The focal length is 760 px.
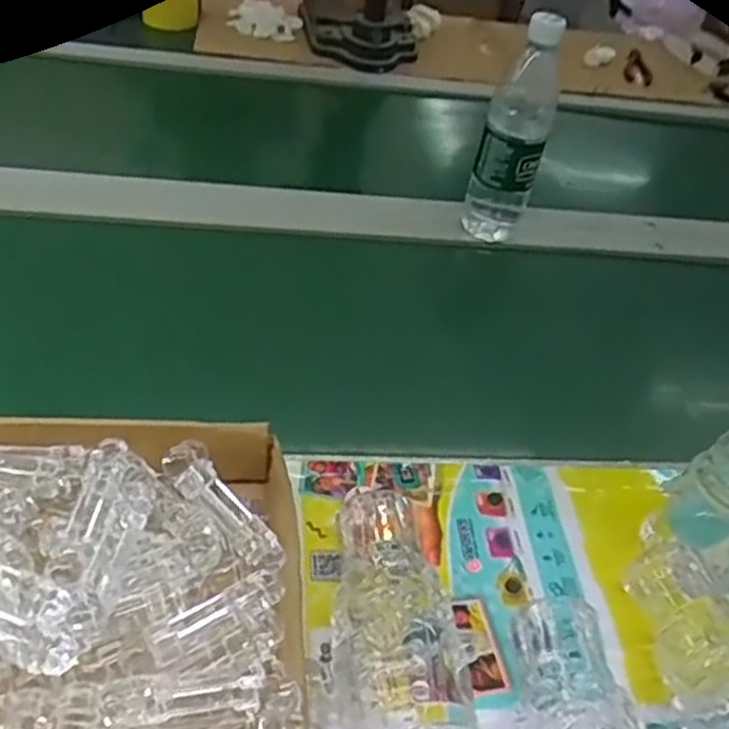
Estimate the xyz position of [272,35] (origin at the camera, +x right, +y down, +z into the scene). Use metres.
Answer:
(-0.141, -0.504, 1.167)

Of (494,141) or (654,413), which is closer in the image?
(494,141)

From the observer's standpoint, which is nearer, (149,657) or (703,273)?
(149,657)

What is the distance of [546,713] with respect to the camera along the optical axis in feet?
1.362

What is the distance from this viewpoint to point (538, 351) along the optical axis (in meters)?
1.226

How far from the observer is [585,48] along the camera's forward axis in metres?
1.241

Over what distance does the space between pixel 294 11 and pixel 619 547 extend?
3.363 feet

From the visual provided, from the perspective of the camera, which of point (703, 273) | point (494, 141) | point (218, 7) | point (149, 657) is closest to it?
point (149, 657)

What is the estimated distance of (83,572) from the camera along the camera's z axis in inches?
16.58

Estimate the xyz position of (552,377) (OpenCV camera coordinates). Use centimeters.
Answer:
(31.3, 2.2, 126.9)

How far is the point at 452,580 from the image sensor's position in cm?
51.1

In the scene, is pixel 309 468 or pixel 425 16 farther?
pixel 425 16

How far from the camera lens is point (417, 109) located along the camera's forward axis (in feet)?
3.752

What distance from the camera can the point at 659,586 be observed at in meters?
0.497

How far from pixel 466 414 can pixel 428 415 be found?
6.8 centimetres

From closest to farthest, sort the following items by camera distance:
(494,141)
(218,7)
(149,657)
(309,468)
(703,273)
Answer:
(149,657) → (309,468) → (494,141) → (703,273) → (218,7)

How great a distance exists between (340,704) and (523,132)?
0.572 meters

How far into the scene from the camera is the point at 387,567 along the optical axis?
450 millimetres

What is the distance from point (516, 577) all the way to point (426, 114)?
2.695 ft

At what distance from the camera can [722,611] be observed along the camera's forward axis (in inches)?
18.41

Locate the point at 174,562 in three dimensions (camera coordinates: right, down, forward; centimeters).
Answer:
(-11.0, 11.4, 44.2)

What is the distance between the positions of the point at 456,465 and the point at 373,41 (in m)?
0.736

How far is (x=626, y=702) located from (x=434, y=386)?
0.917 m
